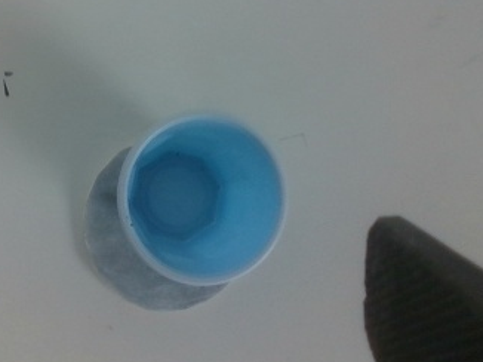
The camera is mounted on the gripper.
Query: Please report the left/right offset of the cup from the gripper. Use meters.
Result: About 0.026 metres right, I think.
